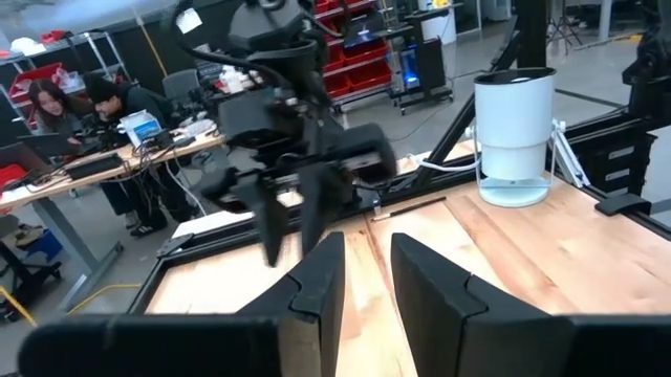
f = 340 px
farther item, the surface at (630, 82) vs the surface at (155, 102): the surface at (155, 102)
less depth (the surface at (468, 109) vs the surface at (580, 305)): the surface at (580, 305)
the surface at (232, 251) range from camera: 25.1 in
